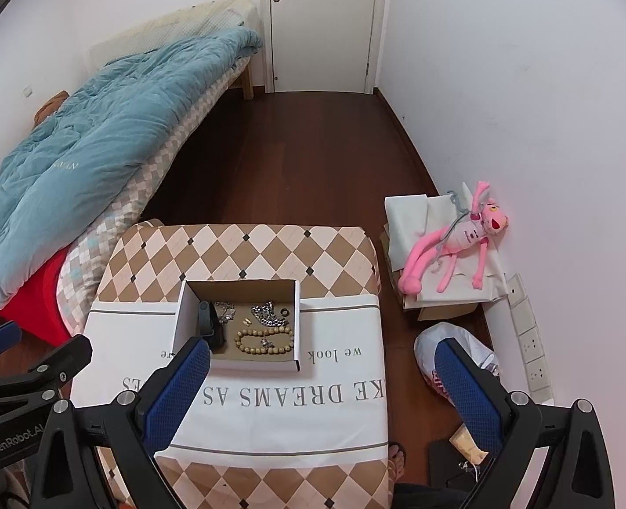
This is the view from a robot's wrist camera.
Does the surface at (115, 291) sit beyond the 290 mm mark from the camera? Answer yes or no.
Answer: yes
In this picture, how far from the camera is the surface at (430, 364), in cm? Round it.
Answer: 69 cm
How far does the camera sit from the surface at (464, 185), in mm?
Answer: 843 mm
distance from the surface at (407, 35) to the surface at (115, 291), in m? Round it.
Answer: 1.90 m
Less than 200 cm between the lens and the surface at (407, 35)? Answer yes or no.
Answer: yes
